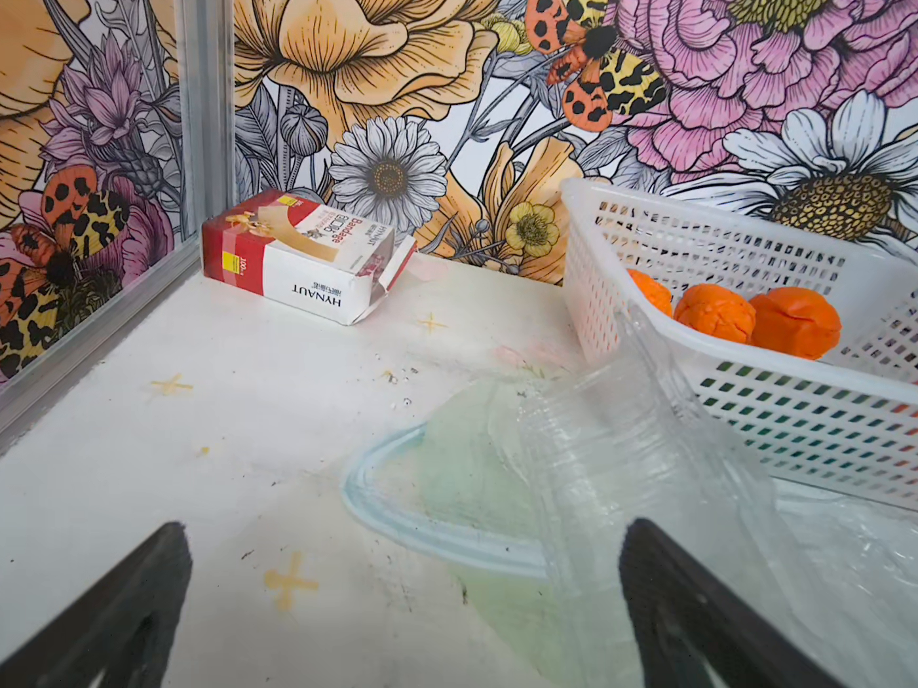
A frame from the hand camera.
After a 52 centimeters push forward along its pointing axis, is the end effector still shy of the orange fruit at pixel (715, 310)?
No.

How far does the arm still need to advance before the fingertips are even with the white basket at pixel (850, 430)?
13.1 centimeters.

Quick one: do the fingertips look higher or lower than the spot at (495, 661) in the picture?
Higher.

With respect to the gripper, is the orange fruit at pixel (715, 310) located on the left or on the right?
Right.

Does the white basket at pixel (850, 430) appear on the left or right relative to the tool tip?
Right.

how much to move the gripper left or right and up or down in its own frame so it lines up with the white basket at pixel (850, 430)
25.3 centimeters to the right, then 8.9 centimeters down.

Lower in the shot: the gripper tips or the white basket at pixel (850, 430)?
The gripper tips.

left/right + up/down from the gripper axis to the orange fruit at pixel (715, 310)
24.6 centimeters to the right, then 8.0 centimeters down.

